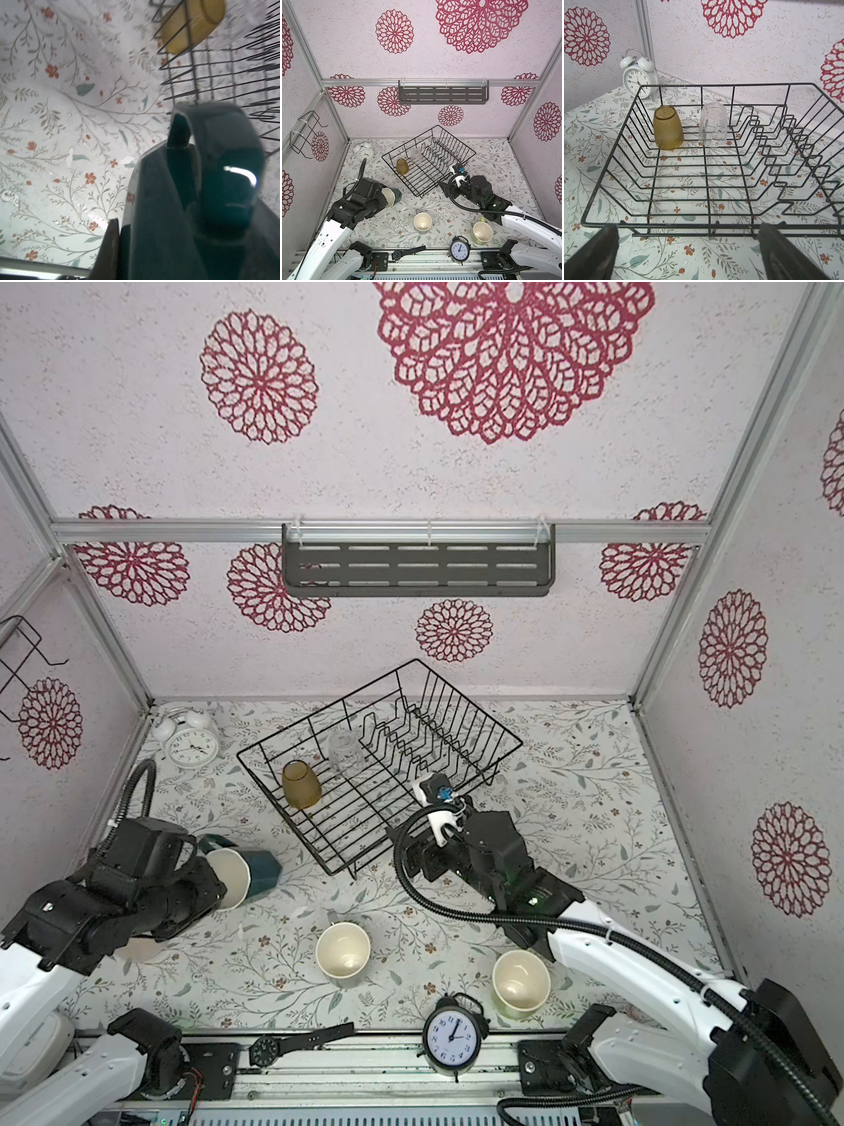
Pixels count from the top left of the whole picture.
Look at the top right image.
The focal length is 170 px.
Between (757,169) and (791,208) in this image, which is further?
(757,169)

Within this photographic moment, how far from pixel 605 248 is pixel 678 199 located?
0.870ft

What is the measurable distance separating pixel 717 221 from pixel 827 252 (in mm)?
182

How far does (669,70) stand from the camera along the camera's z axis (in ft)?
2.487

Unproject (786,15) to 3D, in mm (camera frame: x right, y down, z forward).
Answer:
(204, -290, 437)

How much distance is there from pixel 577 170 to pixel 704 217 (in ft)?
1.037

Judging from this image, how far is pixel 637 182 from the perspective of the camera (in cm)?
36.2

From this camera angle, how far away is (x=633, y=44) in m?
0.694

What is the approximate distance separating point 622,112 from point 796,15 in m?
0.545

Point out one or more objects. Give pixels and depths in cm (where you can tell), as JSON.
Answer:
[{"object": "tumbler", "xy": [668, 128], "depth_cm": 36.7}, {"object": "rack", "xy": [671, 226]}]

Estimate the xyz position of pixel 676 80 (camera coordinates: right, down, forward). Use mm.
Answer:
(-118, -237, 698)

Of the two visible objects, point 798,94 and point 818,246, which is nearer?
point 818,246

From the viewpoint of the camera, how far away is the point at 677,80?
0.689 m

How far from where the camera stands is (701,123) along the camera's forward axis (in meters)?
0.387

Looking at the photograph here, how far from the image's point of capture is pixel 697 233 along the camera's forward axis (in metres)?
0.300

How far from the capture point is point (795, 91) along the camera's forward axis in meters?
0.520

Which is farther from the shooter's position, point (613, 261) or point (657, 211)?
point (657, 211)

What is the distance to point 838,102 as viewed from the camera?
0.477 m
